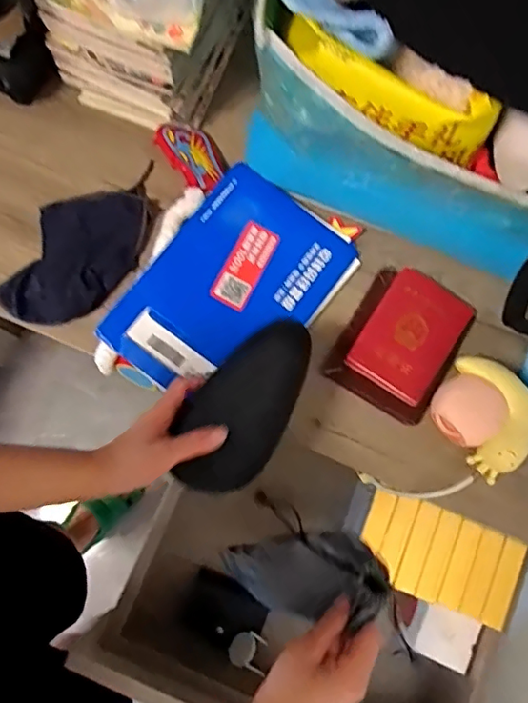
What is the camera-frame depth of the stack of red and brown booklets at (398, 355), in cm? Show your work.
Edge pixels: (436, 280), (363, 400)
Physical span across the line of sight ≈ 15.7 cm
Span in pixels = √((436 − 363)² + (400 − 280)²) = 140 px
Focal length ≈ 540 px
Distance from the camera = focal length × physical span / span in pixels = 540 × 15.7 / 140 = 60.6 cm
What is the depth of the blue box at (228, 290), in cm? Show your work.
Edge pixels: (297, 202), (141, 385)
Physical span across the line of sight ≈ 26.8 cm
Span in pixels = √((297 − 141)² + (385 − 202)²) = 240 px
Distance from the camera = focal length × physical span / span in pixels = 540 × 26.8 / 240 = 60.3 cm
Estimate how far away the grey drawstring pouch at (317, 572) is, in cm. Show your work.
Edge pixels: (228, 548), (377, 617)
Physical span across the line of sight ≈ 15.1 cm
Span in pixels = √((377 − 228)² + (617 − 548)²) = 164 px
Distance from the camera = focal length × physical span / span in pixels = 540 × 15.1 / 164 = 49.7 cm
